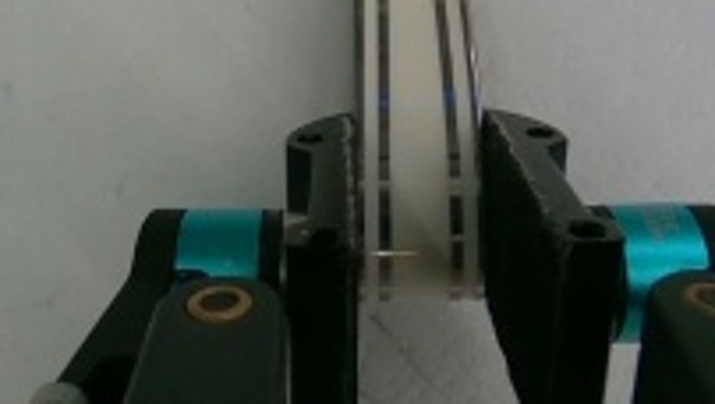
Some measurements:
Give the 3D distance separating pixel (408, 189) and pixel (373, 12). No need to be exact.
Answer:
The distance of pixel (408, 189) from pixel (373, 12) is about 1 inch.
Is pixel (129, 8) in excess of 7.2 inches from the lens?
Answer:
no
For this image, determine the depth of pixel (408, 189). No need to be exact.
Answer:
Along the camera's viewing axis, pixel (408, 189) is 4 inches out.
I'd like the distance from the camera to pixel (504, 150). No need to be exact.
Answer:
By my estimate, pixel (504, 150) is 3 inches from the camera.
